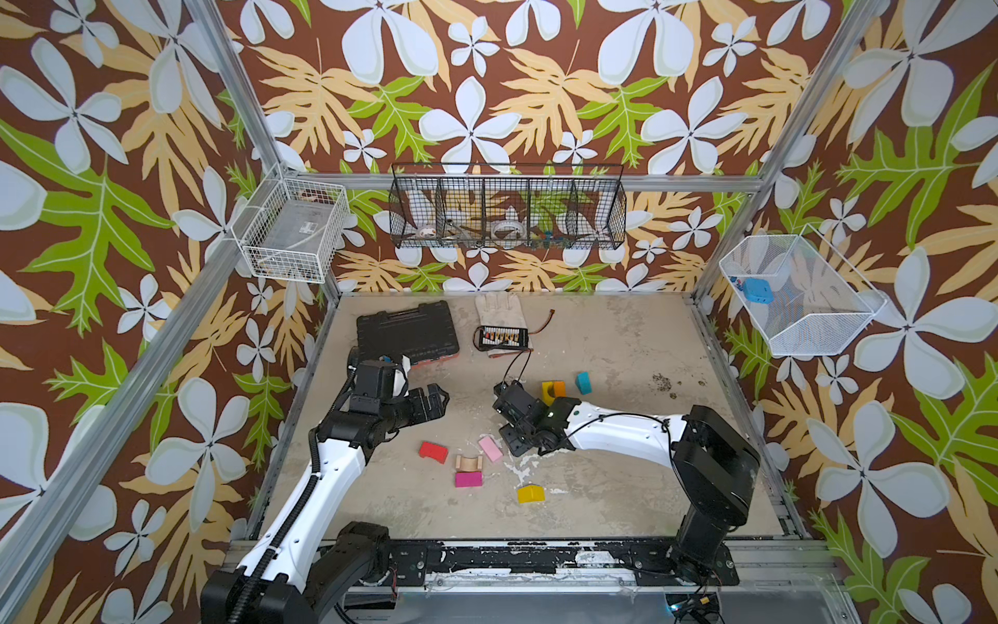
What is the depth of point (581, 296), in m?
1.250
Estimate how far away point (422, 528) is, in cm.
80.5
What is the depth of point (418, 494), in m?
0.847
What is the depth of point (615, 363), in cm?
106.1
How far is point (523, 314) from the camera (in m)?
1.164
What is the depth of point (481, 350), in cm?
107.4
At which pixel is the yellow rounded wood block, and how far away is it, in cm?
(525, 493), 83.9 cm
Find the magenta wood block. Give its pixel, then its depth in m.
(463, 479), 0.862 m
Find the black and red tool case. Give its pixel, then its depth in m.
(426, 333), 1.071 m
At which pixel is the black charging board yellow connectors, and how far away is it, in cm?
(495, 337), 107.8 cm
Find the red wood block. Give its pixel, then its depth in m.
(430, 450), 0.880 m
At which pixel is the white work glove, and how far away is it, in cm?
(494, 309), 116.8 cm
